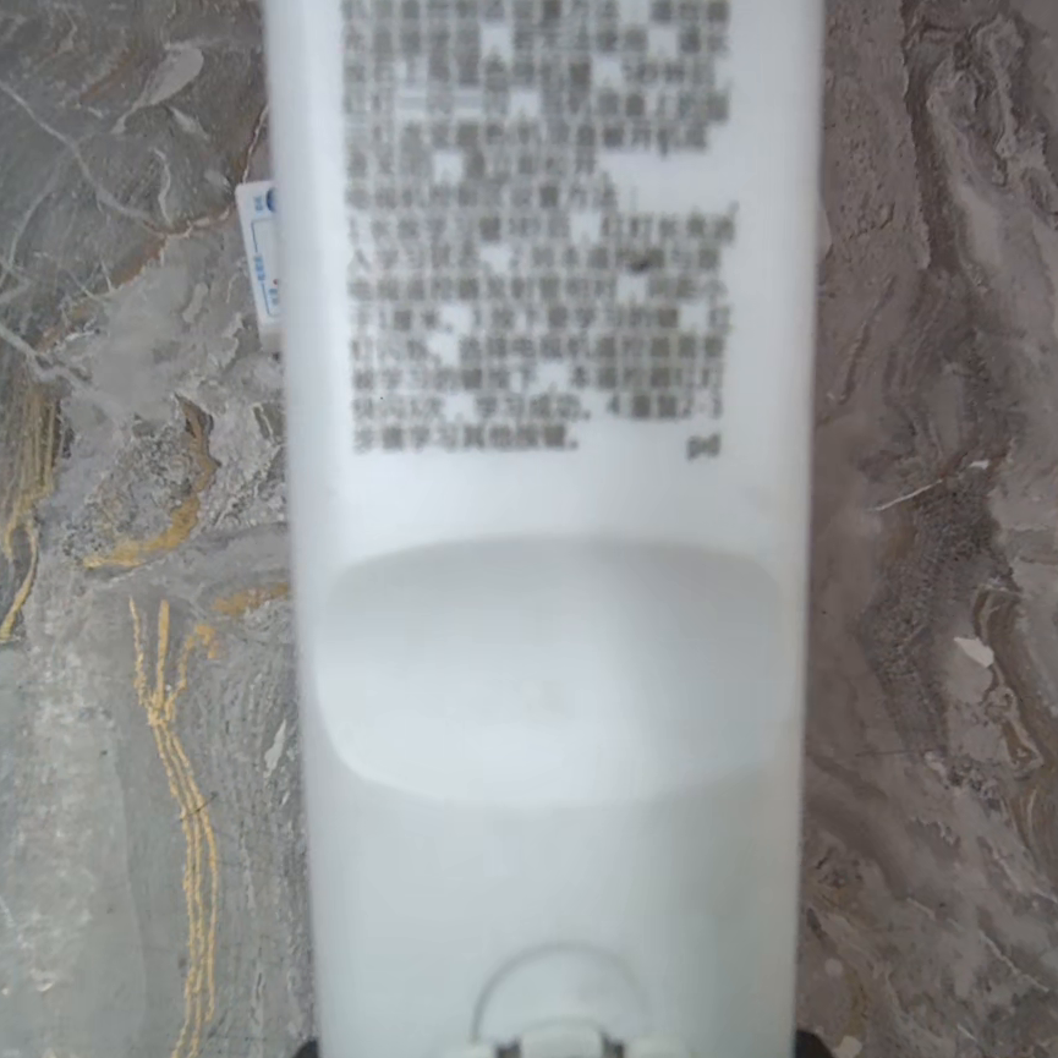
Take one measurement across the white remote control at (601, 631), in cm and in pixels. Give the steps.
Real span: about 4.6 cm
Endpoints: (296, 631), (806, 631)
Span in the image = 806 - 296 = 510 px
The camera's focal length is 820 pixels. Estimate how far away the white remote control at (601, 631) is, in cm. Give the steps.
Depth = focal length * real span / span in the image = 820 * 4.6 / 510 = 7.4 cm
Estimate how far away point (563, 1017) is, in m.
0.073
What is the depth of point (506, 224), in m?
0.068
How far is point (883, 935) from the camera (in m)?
0.221
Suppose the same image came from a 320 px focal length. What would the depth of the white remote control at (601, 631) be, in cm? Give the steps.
Depth = focal length * real span / span in the image = 320 * 4.6 / 510 = 2.9 cm
